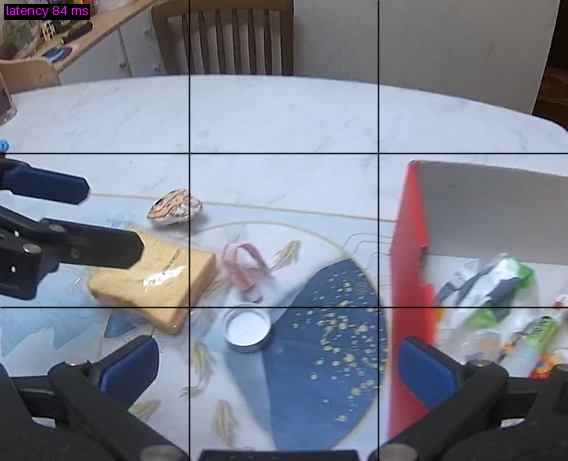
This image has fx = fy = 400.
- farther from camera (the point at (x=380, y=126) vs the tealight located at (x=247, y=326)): the point at (x=380, y=126)
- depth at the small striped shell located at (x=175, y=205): 39.1 cm
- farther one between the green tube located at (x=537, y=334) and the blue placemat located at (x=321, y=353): the blue placemat
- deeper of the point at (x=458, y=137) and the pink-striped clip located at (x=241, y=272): the point at (x=458, y=137)
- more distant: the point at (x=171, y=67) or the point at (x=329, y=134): the point at (x=171, y=67)
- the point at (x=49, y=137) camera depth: 57.7 cm
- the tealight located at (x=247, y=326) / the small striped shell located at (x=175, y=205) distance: 14.8 cm
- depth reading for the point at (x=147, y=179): 47.1 cm
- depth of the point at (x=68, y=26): 95.9 cm
